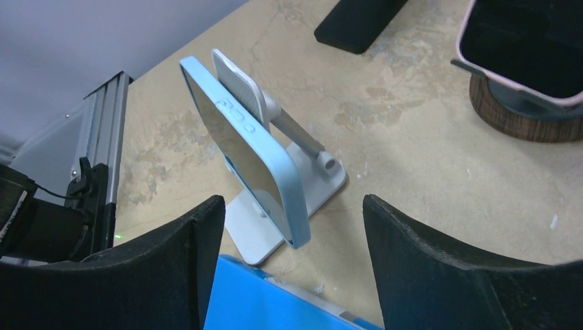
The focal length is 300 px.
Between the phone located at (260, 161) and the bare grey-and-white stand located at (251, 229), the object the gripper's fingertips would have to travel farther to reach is the bare grey-and-white stand.
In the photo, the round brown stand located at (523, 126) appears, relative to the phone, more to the right.
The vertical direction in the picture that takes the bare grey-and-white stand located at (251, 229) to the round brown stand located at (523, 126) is up.
